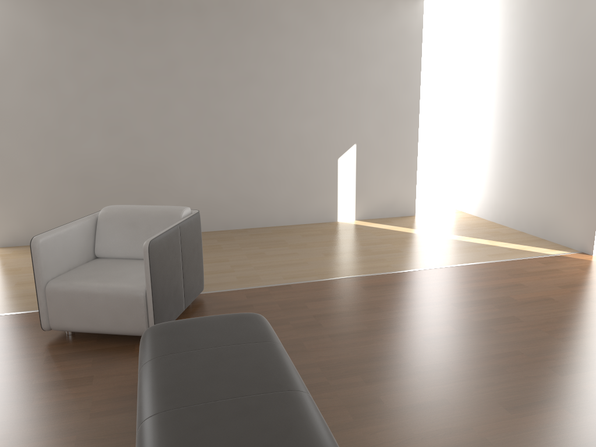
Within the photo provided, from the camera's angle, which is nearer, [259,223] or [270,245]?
[270,245]

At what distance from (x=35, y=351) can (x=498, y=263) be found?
3.72m

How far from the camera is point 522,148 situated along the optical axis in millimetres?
5622

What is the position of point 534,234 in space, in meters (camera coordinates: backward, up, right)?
(-5.54, -0.12, 2.54)

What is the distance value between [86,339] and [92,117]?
2878 mm

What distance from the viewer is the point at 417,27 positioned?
6.06 meters

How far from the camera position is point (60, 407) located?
2494 millimetres

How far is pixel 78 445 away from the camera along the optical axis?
7.27 ft

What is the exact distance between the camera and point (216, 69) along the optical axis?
18.2 feet

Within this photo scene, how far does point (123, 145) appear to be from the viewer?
545cm

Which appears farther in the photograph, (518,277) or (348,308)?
(518,277)

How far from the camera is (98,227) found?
3655 millimetres

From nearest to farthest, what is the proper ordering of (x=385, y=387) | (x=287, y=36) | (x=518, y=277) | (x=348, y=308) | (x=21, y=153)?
(x=385, y=387) → (x=348, y=308) → (x=518, y=277) → (x=21, y=153) → (x=287, y=36)

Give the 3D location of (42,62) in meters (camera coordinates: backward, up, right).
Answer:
(-5.08, 1.58, -2.52)

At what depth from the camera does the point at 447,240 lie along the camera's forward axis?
5393 millimetres

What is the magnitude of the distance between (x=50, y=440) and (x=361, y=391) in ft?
4.73

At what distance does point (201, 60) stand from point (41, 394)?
3.88 metres

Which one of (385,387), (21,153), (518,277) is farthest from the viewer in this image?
(21,153)

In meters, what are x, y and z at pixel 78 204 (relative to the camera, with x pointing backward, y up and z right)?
(-5.46, 0.20, -2.32)

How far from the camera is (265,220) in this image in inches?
239

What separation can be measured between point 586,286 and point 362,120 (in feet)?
10.1

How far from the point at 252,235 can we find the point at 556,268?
119 inches
